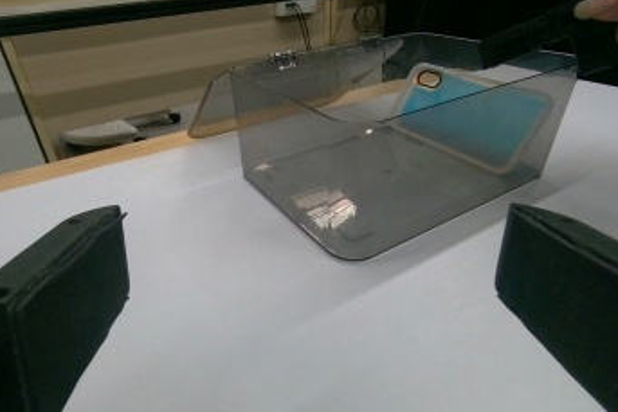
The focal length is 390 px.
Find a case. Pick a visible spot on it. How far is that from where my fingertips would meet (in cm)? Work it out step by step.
Where the fingertips would meet: pixel (302, 222), depth ≈ 11.4 cm
Case: pixel (379, 153), depth ≈ 21.7 cm
Ahead = object depth − fingertip depth = 21.7 − 11.4 = 10.3 cm
Right of the fingertips ≈ 5.1 cm
Down from the fingertips ≈ -3.1 cm
Straight-line distance = √(ahead² + right² + down²) = √(10.3² + 5.1² + (-3.1)²) = 11.9 cm
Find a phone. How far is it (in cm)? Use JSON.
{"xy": [476, 116], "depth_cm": 24.4}
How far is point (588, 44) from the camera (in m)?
0.26
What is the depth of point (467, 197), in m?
0.28
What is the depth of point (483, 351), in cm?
19.5
